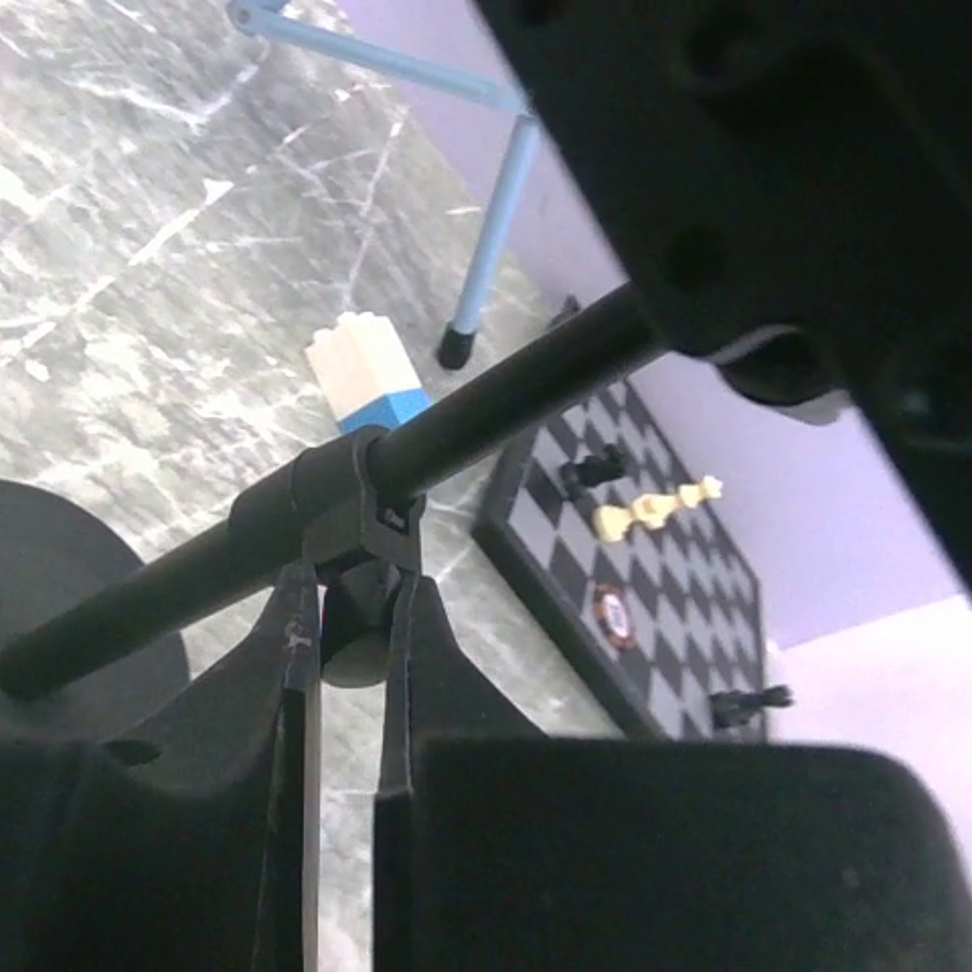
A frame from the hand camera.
Tell me if the stand at pixel 320,41 is up or down from the blue-and-white block at pixel 361,365 in this photo.
A) down
B) up
-> B) up
which way from the blue-and-white block at pixel 361,365 is the gripper in the image, left or right?
A) left
B) right
-> B) right
In which direction, left or right, would the stand at pixel 320,41 need to slide to be horizontally centred in this wrist-camera image?
A) right
B) left
-> A) right
